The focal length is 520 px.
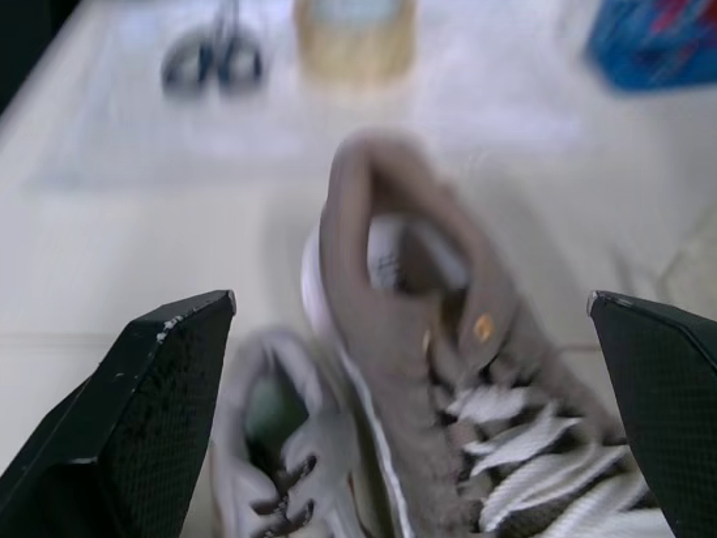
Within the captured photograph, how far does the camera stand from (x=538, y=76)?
384 millimetres

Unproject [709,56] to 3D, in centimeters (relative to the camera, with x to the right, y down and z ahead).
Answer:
(25.8, -15.6, 36.9)

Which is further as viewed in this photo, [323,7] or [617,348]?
[323,7]

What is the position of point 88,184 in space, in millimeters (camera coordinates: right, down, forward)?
(-174, -54, 333)

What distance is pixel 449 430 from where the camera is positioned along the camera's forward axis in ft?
0.56

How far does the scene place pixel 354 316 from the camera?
0.20 metres

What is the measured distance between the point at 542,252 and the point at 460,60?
18.6 centimetres

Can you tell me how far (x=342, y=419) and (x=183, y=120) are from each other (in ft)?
0.86

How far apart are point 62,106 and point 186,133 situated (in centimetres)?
10.9

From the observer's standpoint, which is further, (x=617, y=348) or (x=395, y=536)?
(x=395, y=536)

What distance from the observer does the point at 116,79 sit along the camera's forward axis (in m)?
0.39

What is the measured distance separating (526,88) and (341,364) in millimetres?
260

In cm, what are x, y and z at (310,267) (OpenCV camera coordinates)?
(-2.2, -0.1, 23.7)

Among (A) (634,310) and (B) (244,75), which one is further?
(B) (244,75)

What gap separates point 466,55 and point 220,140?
20.2cm

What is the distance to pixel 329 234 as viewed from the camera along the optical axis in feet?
0.70

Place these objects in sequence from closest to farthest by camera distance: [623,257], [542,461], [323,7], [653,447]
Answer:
[653,447], [542,461], [623,257], [323,7]

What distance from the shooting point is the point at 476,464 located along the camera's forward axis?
168 millimetres

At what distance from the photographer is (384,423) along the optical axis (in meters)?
0.18

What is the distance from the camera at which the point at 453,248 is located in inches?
8.09

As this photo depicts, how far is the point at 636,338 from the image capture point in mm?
86

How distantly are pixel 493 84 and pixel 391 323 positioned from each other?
0.26m

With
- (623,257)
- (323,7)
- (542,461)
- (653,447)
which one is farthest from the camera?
(323,7)
